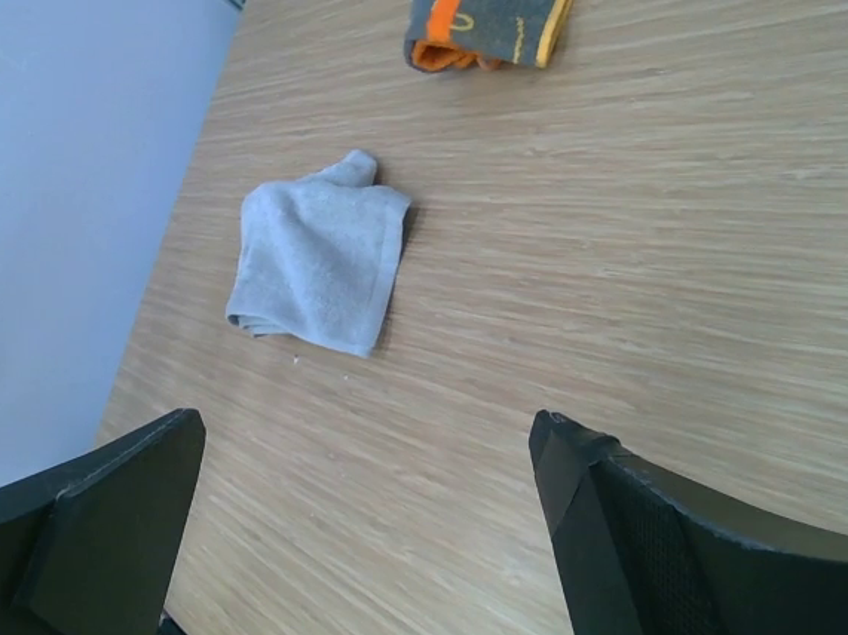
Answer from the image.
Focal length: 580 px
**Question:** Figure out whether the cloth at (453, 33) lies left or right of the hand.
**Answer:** The lateral correction needed for the cloth at (453, 33) is to the right.

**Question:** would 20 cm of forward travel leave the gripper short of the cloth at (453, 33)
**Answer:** yes

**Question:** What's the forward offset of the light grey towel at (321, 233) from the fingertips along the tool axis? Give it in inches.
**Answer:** For the fingertips to be even with the light grey towel at (321, 233), the arm must advance 11.3 in.

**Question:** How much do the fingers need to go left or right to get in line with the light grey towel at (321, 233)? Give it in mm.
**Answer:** To line the gripper up with the light grey towel at (321, 233), it needs to move 41 mm left.

